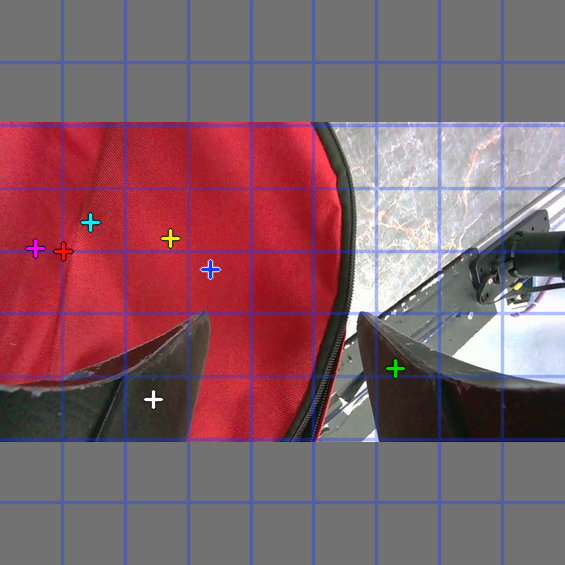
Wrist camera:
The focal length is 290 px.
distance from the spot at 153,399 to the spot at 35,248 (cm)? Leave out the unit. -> 13.8
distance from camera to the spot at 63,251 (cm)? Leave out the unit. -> 17.6
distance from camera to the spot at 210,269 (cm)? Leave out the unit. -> 21.6
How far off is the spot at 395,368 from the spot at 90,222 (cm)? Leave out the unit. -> 19.6
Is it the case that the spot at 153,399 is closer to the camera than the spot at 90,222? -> Yes
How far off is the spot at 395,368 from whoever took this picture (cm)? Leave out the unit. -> 9.6
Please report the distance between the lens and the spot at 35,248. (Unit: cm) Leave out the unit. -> 16.0
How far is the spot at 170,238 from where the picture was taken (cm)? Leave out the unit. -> 20.5
